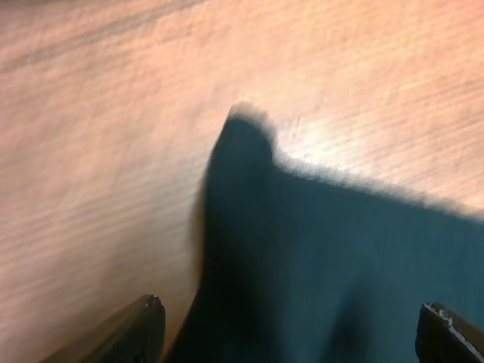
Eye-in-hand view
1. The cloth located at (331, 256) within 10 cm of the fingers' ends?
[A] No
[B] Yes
B
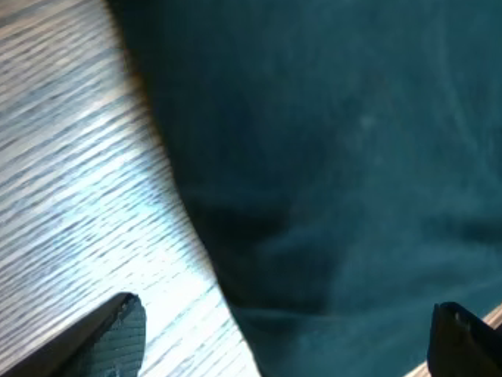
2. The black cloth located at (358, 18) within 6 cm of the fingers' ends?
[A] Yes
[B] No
B
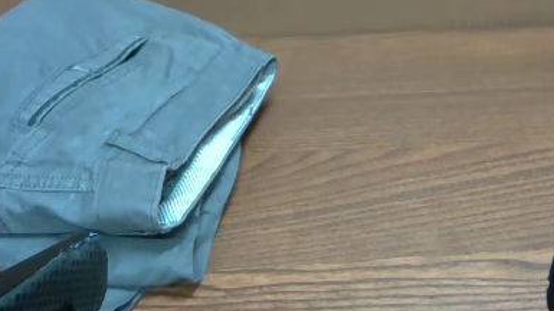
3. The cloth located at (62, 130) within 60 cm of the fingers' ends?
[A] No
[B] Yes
B
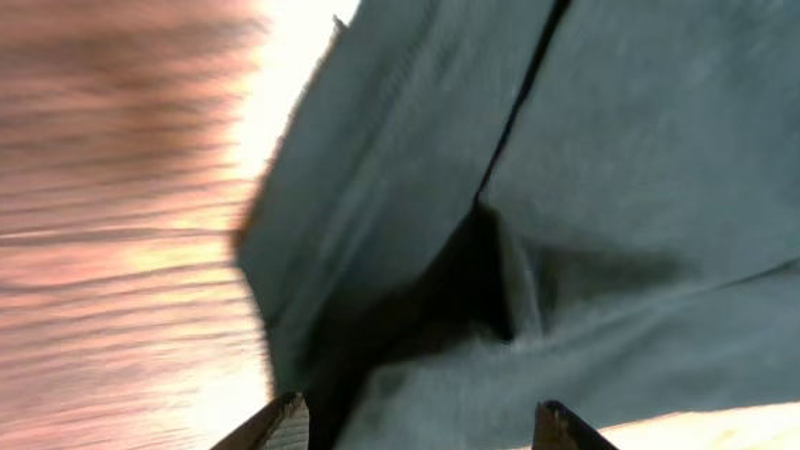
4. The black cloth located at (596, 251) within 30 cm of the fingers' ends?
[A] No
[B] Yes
B
